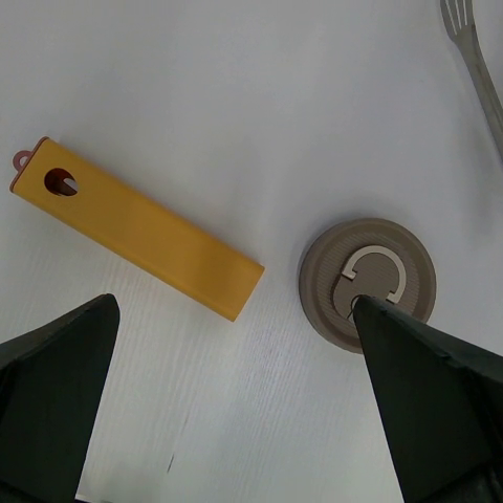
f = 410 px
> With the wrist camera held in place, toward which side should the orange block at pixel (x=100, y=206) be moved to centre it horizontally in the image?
right
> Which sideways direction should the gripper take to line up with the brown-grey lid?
right
